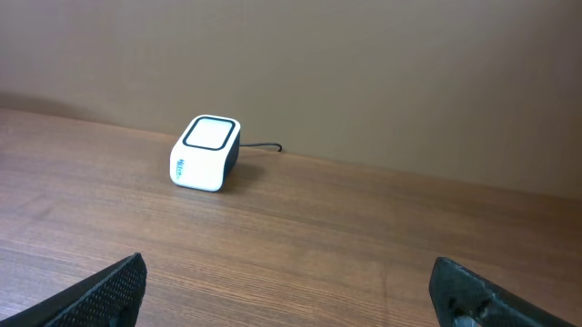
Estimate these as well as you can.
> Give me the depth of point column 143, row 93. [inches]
25.4
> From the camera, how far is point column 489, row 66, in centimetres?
51.1
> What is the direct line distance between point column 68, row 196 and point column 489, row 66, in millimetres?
710
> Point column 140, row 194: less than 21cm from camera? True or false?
False.
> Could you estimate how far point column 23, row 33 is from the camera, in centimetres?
63.7
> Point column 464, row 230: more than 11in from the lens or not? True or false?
True.
